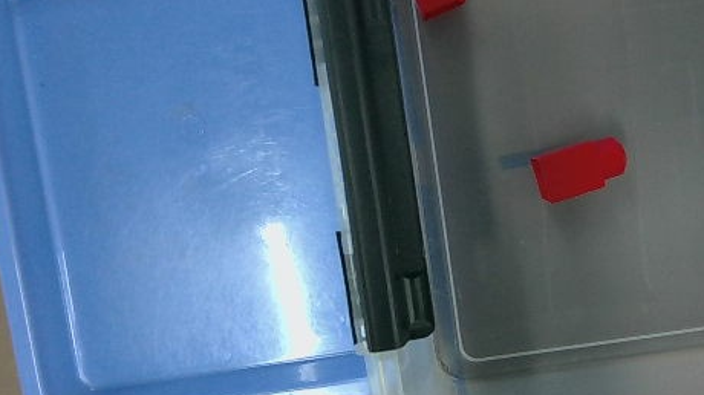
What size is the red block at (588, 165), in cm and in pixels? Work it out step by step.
True size ≈ 6.0 cm
Edge pixels: (538, 181), (624, 155)
Apparent size = √((624 − 538)² + (181 − 155)²) = 90 px
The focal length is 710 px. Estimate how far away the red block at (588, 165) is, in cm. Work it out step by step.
Distance = focal length × true size ÷ apparent size = 710 × 6.0 ÷ 90 = 47.3 cm
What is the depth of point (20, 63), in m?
0.486
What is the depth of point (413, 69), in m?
0.488
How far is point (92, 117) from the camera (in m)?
0.490
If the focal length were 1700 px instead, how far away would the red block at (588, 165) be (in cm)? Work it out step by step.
Distance = focal length × true size ÷ apparent size = 1700 × 6.0 ÷ 90 = 113.3 cm
